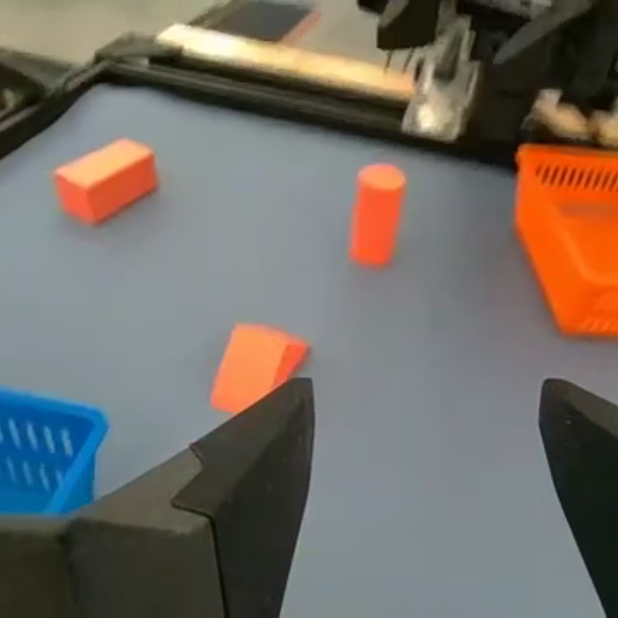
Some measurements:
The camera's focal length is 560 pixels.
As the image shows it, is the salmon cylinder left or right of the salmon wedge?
right
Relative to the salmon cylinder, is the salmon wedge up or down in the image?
down
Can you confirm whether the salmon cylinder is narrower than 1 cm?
No.
